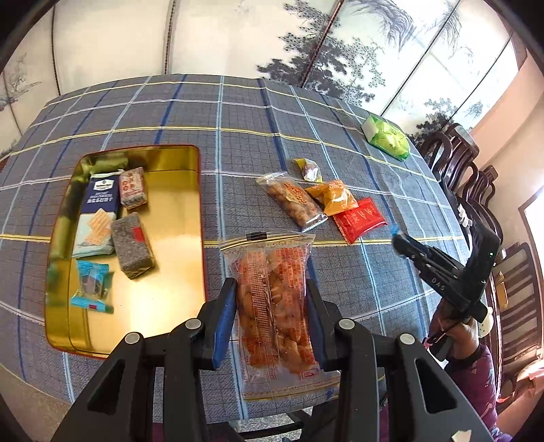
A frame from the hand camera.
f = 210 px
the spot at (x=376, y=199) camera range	14.6 in
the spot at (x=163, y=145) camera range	8.8 in
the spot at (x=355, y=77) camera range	24.7 in
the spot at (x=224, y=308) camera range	3.5 in
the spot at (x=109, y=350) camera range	5.6 in
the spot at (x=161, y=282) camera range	7.9 in
